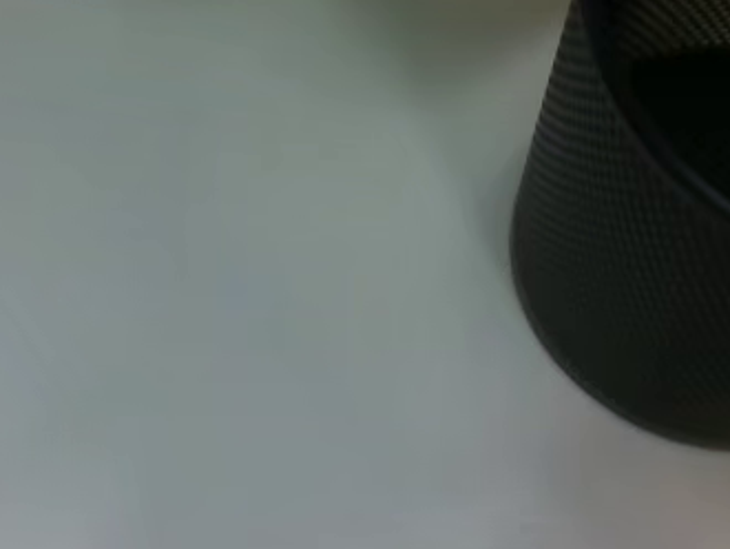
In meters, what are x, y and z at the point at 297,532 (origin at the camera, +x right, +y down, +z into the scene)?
(-0.013, 0.048, 0.250)

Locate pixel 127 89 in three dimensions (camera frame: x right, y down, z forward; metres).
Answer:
(-0.050, -0.039, 0.280)

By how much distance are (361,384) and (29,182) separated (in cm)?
8.1

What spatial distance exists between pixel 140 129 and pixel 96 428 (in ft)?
0.209

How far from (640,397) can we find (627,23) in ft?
0.222

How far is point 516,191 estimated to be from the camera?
0.272m

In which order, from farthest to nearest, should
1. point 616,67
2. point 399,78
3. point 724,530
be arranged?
point 399,78, point 724,530, point 616,67

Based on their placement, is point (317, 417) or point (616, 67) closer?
point (616, 67)

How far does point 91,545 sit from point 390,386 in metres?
0.064

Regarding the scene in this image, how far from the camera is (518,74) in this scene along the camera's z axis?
0.279 metres

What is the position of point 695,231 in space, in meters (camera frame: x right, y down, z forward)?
(0.040, -0.005, 0.169)

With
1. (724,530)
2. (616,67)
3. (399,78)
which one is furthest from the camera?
(399,78)

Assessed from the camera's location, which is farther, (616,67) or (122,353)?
(122,353)

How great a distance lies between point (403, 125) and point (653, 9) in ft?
0.182

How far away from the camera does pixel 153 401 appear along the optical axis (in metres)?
0.258

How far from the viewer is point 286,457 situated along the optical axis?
0.835 ft

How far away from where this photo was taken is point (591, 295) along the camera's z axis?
0.218 metres

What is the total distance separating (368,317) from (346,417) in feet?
0.067

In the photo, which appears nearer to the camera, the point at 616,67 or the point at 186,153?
the point at 616,67

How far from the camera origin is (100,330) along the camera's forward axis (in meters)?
0.263

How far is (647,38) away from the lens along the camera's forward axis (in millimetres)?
259

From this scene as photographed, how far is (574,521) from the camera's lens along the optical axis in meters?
0.250

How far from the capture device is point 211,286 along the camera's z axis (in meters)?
0.266
